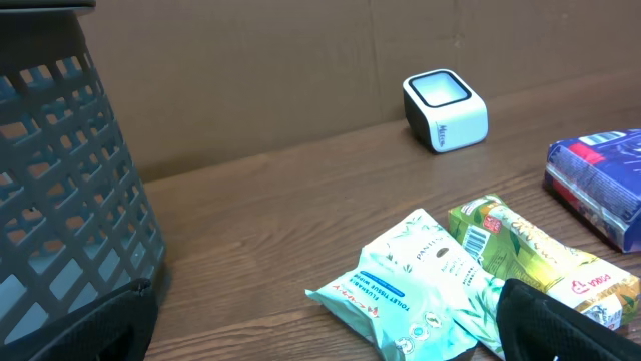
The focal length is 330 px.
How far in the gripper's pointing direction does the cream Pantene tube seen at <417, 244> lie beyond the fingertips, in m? 0.169 meters ahead.
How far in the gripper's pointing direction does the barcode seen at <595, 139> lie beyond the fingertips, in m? 0.242 meters ahead.
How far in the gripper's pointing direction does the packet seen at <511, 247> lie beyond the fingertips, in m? 0.136 meters ahead.
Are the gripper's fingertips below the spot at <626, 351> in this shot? No.
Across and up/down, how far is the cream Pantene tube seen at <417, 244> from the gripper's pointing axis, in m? Move 0.087 meters to the right and 0.108 meters down.
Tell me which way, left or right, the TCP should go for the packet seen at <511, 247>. Hmm, right.
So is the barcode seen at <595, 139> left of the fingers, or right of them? Going by the photo, right.
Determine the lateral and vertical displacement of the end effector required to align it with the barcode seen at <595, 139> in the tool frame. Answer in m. In the tool frame, pointing the fingers straight at the barcode seen at <595, 139> calls for a shift of 0.278 meters to the right and 0.034 meters down.
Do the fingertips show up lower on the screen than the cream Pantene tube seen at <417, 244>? Yes.
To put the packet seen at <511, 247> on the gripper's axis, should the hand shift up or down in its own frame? To aim directly at the packet seen at <511, 247>, the end effector must shift, in its own frame, down.
